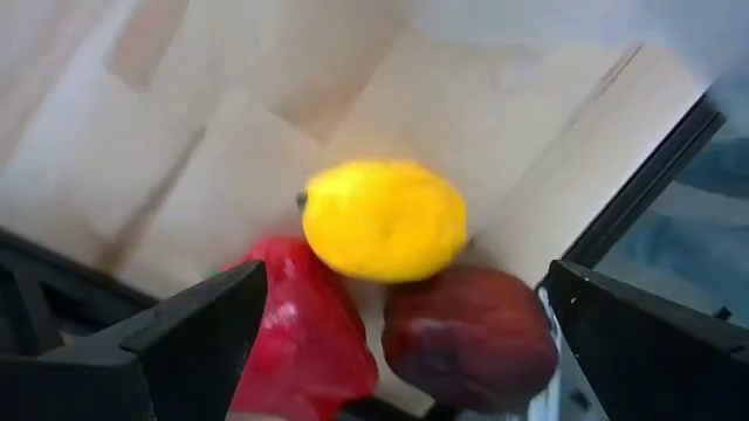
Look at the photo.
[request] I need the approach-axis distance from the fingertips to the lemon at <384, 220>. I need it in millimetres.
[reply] 37 mm
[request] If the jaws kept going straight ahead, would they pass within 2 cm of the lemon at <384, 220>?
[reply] yes
